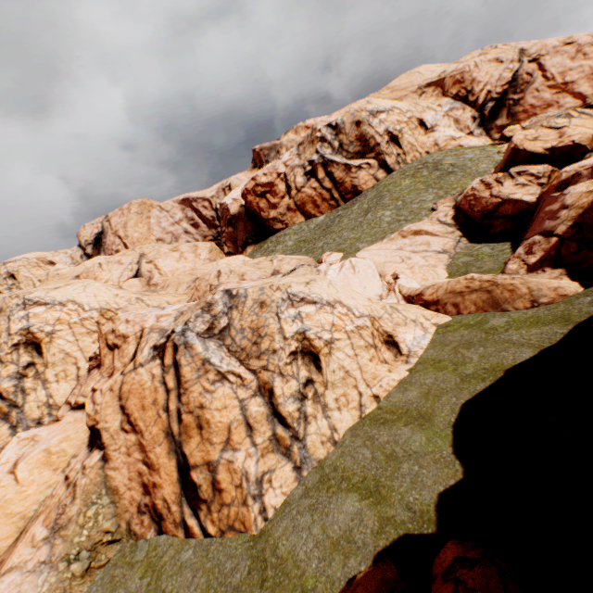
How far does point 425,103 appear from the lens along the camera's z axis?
55.5 metres

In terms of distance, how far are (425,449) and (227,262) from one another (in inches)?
1291

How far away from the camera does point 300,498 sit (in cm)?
1024

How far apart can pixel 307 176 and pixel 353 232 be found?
2034cm

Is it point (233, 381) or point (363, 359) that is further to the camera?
point (363, 359)

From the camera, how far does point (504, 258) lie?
62.1 feet

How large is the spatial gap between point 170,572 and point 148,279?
41.1 metres

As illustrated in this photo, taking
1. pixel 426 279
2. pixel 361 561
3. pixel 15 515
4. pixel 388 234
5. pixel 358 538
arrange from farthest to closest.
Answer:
1. pixel 388 234
2. pixel 426 279
3. pixel 15 515
4. pixel 358 538
5. pixel 361 561

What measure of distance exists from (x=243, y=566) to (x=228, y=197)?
62.3 meters

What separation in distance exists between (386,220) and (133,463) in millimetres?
30390

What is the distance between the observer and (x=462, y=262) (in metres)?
21.0

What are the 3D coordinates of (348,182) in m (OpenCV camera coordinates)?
(8.55, -18.68, 48.41)

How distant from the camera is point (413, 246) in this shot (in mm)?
24562

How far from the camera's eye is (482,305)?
14727mm

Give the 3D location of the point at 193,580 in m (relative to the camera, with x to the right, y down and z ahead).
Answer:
(-3.35, 9.20, 9.60)

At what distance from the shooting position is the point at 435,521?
7508 millimetres

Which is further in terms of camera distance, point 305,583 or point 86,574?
point 86,574

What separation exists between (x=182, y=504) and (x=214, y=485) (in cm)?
187

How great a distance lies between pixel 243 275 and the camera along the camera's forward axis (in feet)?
95.3

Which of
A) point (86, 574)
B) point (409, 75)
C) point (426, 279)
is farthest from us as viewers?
point (409, 75)

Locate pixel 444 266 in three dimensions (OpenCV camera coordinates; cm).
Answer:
(1075, -219, 2156)

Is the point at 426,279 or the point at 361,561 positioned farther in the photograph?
the point at 426,279

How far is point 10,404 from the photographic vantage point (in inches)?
925
